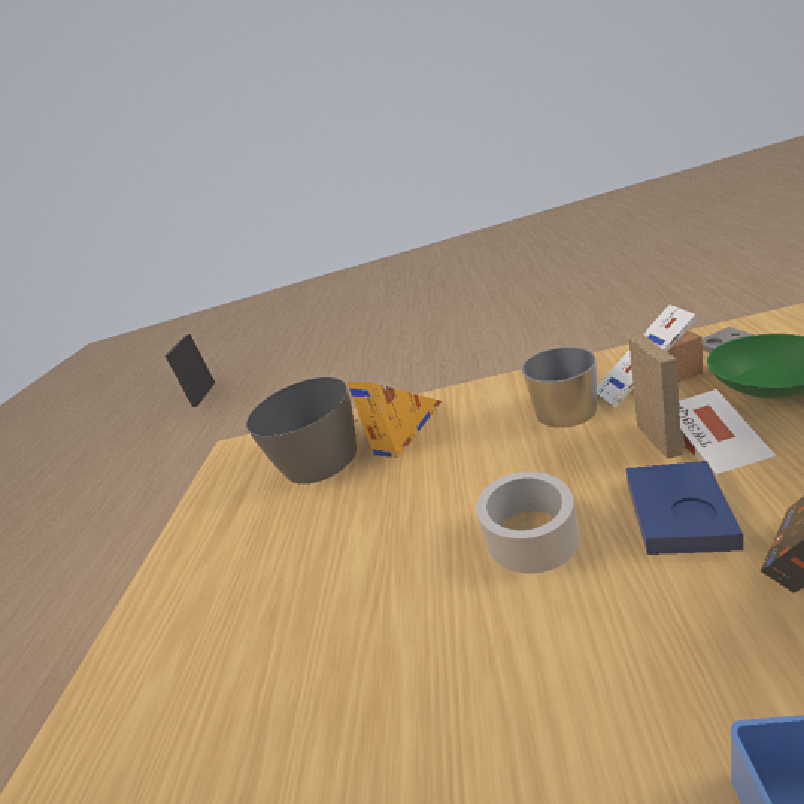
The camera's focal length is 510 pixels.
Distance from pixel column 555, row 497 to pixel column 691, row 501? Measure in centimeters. 13
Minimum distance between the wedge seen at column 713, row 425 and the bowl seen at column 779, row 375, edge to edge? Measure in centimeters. 2
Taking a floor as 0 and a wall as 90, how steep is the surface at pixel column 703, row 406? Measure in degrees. 21
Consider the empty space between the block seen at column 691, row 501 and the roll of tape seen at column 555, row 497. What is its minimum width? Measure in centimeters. 6
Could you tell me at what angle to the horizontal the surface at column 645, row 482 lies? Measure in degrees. 0
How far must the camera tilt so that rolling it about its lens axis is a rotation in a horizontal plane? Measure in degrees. 62
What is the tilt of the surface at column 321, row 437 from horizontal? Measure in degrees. 82
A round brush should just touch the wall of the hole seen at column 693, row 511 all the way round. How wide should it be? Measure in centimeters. 4
